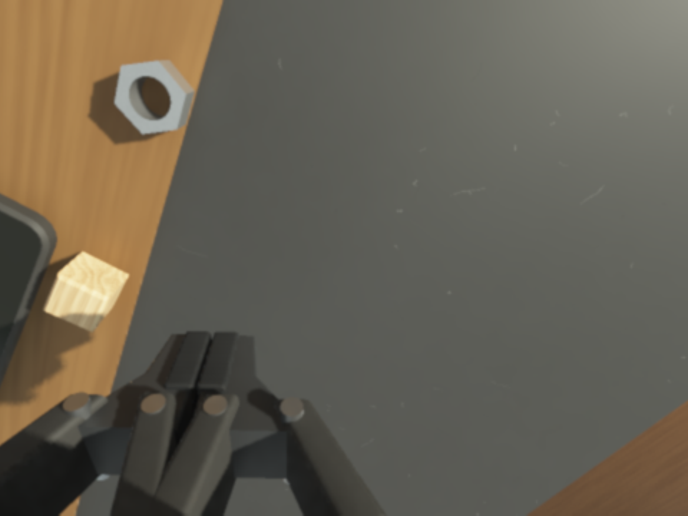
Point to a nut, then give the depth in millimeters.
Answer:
[136, 101], 114 millimeters

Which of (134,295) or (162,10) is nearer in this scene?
(162,10)

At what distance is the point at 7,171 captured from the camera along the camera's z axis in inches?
4.91

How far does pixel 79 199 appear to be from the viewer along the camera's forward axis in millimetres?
132

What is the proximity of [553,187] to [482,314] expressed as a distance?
0.196ft

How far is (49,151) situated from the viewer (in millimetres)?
123

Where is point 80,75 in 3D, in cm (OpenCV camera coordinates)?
(-8.4, -5.8, 11.4)

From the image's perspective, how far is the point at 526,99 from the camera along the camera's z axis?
0.438 feet

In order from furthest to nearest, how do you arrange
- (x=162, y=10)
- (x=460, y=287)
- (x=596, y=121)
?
(x=460, y=287), (x=596, y=121), (x=162, y=10)

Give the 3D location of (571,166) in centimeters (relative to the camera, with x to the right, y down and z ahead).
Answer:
(8.1, -3.3, 14.6)

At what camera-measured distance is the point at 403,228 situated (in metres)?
0.152

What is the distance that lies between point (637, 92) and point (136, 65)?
0.520 ft

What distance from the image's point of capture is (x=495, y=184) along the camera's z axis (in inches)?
5.77

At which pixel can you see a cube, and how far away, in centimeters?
[85, 291], 12.9 centimeters

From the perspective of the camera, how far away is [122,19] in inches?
4.26

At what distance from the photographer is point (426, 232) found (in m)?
0.154

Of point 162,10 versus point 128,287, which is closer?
point 162,10

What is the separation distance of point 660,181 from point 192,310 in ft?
0.618

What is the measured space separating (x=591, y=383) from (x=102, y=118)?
24.2 centimetres
